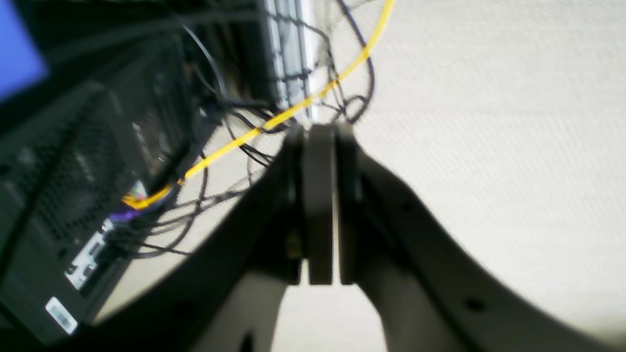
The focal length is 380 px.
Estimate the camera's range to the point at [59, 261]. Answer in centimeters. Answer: ~37.8 cm
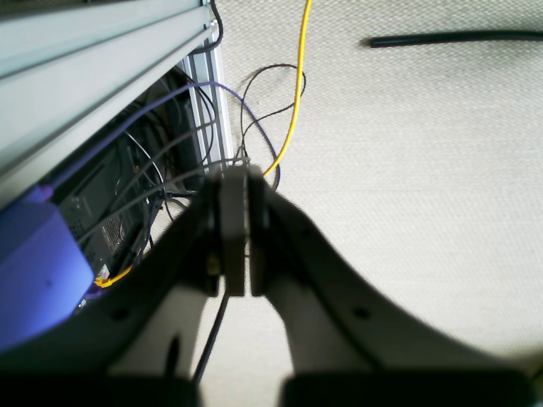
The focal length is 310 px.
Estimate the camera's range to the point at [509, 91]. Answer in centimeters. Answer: ~45.9 cm
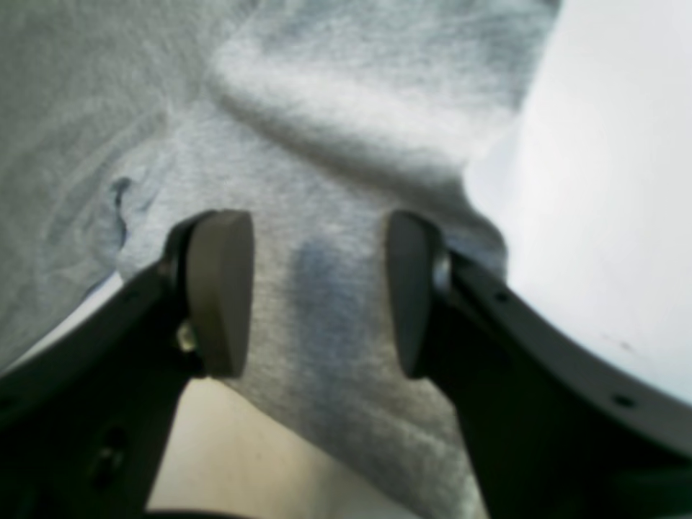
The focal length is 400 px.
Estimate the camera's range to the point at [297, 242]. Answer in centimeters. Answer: ~13.5 cm
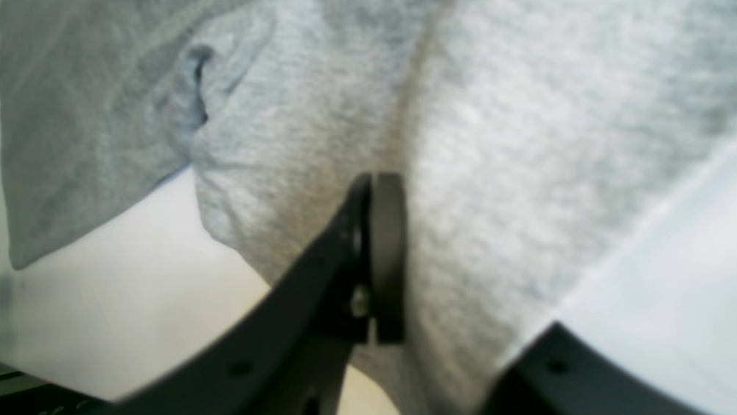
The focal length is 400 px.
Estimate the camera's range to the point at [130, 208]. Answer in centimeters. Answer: ~27.5 cm
